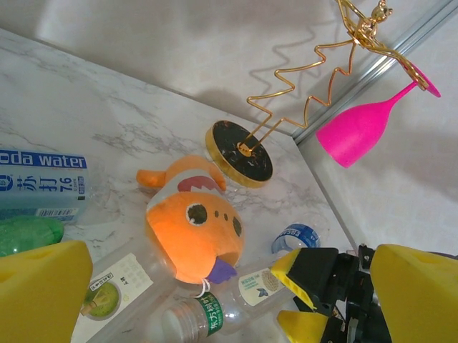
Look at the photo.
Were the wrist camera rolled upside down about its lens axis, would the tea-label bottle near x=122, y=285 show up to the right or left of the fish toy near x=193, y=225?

Right.

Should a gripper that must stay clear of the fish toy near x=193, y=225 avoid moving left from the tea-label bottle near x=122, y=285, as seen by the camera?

No.

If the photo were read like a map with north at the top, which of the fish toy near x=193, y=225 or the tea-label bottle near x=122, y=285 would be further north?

The fish toy.

